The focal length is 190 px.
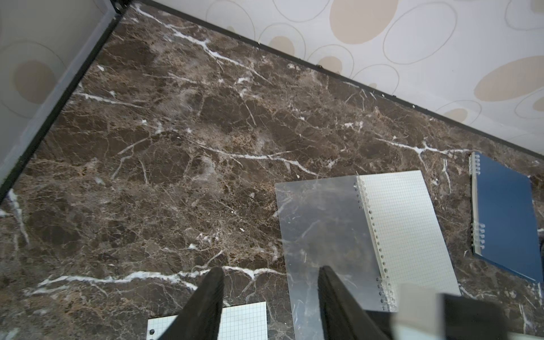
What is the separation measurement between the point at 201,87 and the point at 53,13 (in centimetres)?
22.8

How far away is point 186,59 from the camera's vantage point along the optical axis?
1.108 ft

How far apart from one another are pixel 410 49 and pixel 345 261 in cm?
38.4

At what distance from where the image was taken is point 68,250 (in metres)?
0.230

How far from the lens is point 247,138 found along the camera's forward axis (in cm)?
32.1

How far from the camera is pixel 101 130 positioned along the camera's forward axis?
0.905 ft

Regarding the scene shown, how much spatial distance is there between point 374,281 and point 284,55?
42.3 cm

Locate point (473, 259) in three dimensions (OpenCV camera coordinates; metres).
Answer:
(0.376, 0.157, 0.354)

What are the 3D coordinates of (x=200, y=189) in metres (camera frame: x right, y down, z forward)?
(-0.103, 0.028, 0.283)

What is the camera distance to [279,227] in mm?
292

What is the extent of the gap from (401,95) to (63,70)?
2.203ft

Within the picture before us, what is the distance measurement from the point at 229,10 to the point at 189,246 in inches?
15.80

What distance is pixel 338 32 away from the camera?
0.362 m

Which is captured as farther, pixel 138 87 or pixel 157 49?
pixel 157 49

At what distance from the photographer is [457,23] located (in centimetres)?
31.4

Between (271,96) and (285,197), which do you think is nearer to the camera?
(285,197)

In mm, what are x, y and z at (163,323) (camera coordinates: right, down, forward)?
(-128, 174, 230)

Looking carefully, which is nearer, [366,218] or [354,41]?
[366,218]

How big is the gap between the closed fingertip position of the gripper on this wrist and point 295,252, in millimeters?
206

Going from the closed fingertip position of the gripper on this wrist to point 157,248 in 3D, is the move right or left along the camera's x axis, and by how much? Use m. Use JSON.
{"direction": "left", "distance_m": 0.147}

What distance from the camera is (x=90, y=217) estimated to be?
0.244 metres

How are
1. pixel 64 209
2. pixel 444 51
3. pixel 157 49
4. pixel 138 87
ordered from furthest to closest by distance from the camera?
pixel 444 51
pixel 157 49
pixel 138 87
pixel 64 209

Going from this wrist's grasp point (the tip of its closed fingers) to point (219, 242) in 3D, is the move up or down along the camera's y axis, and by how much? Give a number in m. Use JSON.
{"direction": "down", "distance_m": 0.047}

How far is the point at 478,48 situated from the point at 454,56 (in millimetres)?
31

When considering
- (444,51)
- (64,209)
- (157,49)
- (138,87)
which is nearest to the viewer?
(64,209)

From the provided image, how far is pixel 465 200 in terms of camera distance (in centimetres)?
38.8

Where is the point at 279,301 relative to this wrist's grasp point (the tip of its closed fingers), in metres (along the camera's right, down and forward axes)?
(0.012, 0.121, 0.169)
